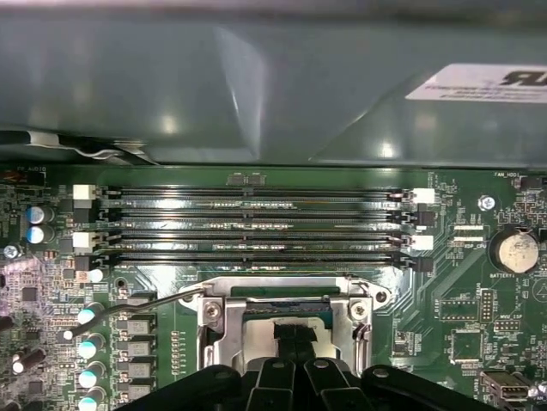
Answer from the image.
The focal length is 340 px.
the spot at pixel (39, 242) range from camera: 15.3 centimetres.
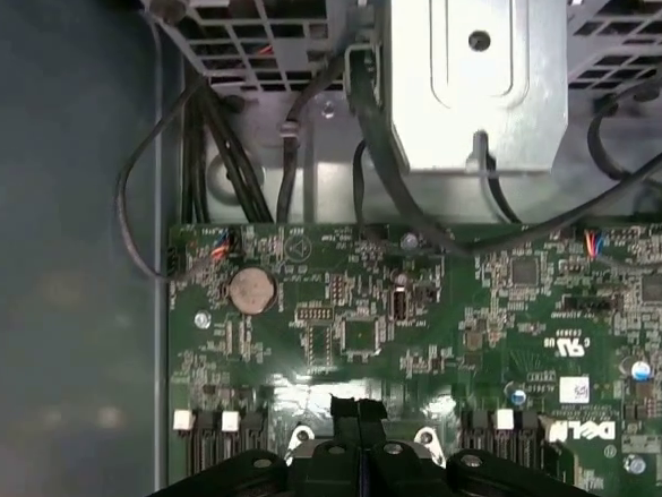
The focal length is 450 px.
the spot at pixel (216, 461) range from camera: 20.2 centimetres.
